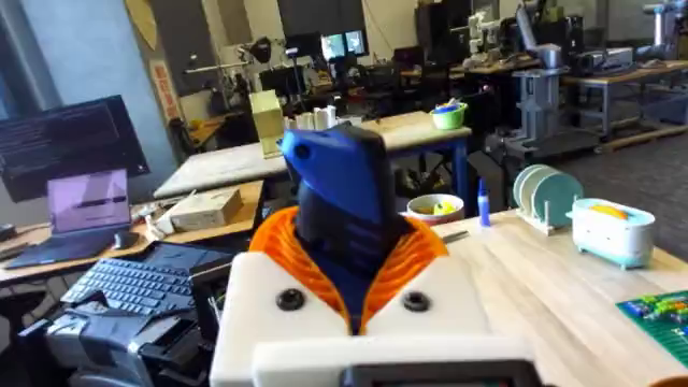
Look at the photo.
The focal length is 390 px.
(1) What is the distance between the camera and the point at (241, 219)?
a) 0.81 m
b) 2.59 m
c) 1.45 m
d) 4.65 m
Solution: c) 1.45 m
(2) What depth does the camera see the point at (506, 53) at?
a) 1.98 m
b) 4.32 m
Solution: b) 4.32 m
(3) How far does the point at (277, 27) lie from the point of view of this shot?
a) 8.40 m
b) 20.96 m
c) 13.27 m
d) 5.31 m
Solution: d) 5.31 m
